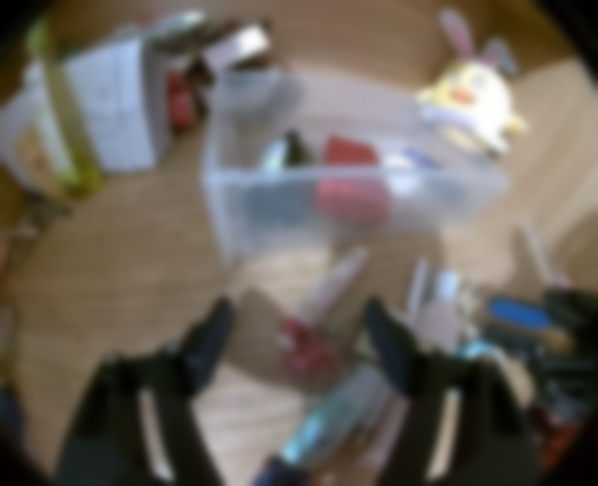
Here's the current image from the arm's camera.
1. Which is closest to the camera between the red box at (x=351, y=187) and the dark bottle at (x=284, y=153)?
the red box
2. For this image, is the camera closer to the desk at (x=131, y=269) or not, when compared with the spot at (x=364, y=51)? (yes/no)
yes
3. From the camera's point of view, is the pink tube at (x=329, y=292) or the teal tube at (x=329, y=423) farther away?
the pink tube
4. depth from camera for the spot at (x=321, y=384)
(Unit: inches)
4.4 inches
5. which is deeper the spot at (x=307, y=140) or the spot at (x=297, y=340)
the spot at (x=307, y=140)
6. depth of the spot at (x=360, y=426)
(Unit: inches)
3.7 inches
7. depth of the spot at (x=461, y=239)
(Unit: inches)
7.6 inches
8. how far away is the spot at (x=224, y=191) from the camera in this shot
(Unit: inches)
3.4 inches
